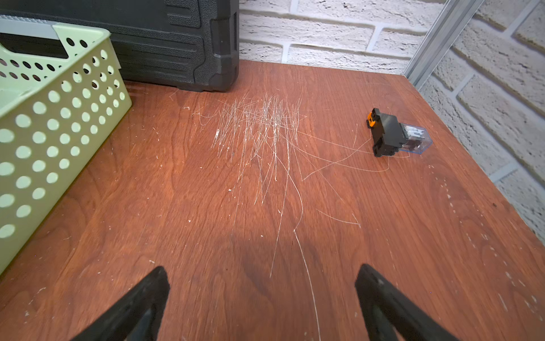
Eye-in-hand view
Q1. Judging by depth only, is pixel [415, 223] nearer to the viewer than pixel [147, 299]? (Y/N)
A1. N

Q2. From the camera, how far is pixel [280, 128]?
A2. about 26.0 centimetres

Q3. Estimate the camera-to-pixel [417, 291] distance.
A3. about 15.8 centimetres

